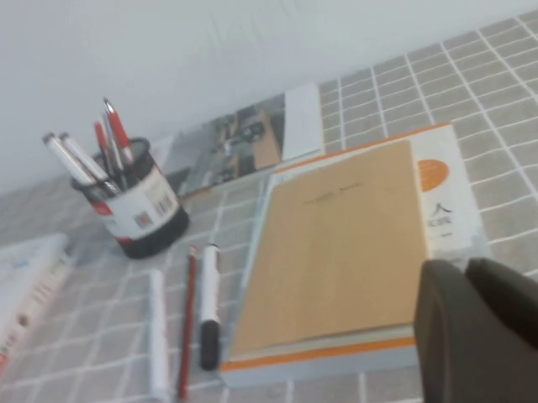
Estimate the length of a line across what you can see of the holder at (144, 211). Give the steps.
True size ≈ 9.7 cm
Opposite edges: (116, 173), (164, 249)
Apparent size = √((164 - 116)² + (249 - 173)²) = 90 px
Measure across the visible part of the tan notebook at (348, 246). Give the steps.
True size ≈ 13.7 cm
Opposite edges: (254, 260), (424, 235)
Apparent size = √((424 - 254)² + (260 - 235)²) = 172 px
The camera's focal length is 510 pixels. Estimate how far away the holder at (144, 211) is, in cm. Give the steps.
Depth = focal length × true size / apparent size = 510 × 9.7 / 90 = 55.0 cm
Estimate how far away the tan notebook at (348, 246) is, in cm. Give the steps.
Depth = focal length × true size / apparent size = 510 × 13.7 / 172 = 40.6 cm
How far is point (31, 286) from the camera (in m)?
0.55
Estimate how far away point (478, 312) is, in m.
0.09
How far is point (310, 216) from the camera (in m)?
0.43
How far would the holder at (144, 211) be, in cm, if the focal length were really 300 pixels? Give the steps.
Depth = focal length × true size / apparent size = 300 × 9.7 / 90 = 32.3 cm
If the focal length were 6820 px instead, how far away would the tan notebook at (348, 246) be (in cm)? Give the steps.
Depth = focal length × true size / apparent size = 6820 × 13.7 / 172 = 543.2 cm
